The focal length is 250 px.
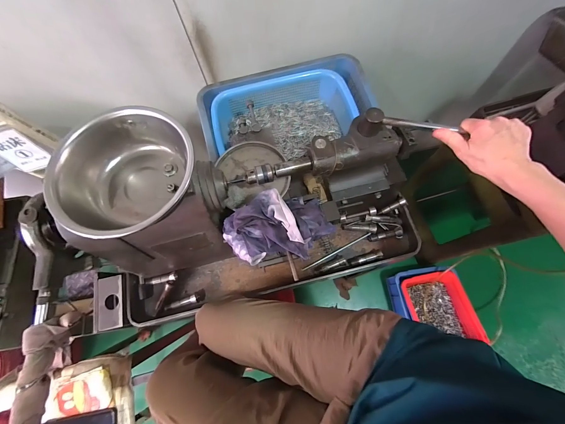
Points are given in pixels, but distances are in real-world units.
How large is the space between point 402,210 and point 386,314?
0.969ft

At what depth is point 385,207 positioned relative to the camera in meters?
0.628

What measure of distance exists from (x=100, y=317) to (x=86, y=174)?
381 mm

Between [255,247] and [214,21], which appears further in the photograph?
[214,21]

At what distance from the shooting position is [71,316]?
368 millimetres

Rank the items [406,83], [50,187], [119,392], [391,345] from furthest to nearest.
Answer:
[406,83] → [119,392] → [391,345] → [50,187]

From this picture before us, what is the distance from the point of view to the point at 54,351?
1.230ft

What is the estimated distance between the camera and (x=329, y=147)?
416 mm

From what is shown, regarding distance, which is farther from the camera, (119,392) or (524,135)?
(119,392)

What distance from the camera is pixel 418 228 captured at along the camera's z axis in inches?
44.74

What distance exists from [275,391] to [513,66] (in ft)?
4.491

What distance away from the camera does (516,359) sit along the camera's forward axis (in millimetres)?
1077

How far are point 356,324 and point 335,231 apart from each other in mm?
251

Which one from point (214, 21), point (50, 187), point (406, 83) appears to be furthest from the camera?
point (406, 83)

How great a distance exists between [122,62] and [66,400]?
0.787 meters

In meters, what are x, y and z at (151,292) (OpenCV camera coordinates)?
(-0.315, 0.193, 0.597)

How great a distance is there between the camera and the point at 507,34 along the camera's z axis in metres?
0.811

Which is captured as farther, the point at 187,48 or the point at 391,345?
the point at 187,48

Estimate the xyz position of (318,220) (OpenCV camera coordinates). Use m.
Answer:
(0.058, 0.013, 0.400)

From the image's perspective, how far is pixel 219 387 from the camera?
0.397 meters

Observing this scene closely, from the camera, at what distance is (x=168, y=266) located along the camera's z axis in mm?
580

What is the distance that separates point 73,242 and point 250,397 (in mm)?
368

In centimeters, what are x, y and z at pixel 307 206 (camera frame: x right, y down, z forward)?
(4.1, -0.9, 40.6)
